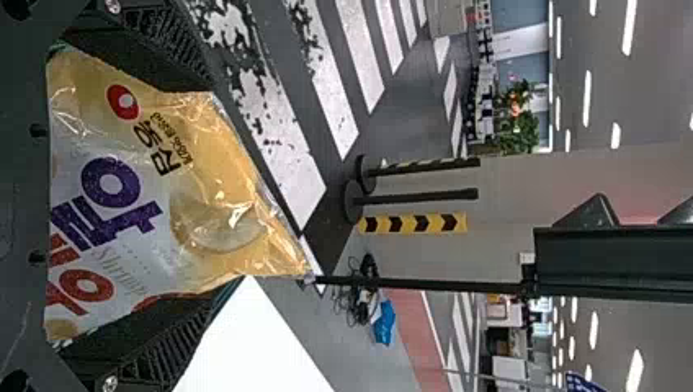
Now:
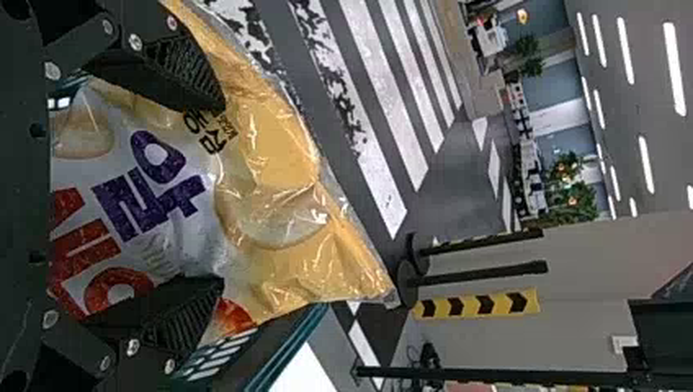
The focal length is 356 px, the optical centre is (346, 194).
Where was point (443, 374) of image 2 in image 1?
[377, 282]
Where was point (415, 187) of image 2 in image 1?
[370, 109]
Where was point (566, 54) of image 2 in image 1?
out of view
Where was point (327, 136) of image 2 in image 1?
[281, 51]
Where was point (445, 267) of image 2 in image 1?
[390, 187]
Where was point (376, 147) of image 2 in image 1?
[333, 67]
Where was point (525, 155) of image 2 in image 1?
[482, 80]
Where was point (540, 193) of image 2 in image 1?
[489, 119]
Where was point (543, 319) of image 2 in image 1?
[468, 237]
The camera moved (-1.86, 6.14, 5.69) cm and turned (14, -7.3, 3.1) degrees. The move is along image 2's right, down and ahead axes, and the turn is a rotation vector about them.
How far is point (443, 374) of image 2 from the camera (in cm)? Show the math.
Same point in image 1: (377, 282)
Lens distortion: small
Without the rotation = (377, 282) rotated by (-14, 7.3, -3.1) degrees = (437, 382)
Shift in y = 382 - 374 = 8 px, too small to triangulate
Depth by eye ≈ 153.2 cm
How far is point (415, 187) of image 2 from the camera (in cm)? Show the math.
Same point in image 1: (370, 109)
Lens distortion: small
Without the rotation = (370, 109) rotated by (-14, 7.3, -3.1) degrees = (413, 195)
Shift in y = 195 - 187 = 8 px, too small to triangulate
Depth by eye ≈ 307.3 cm
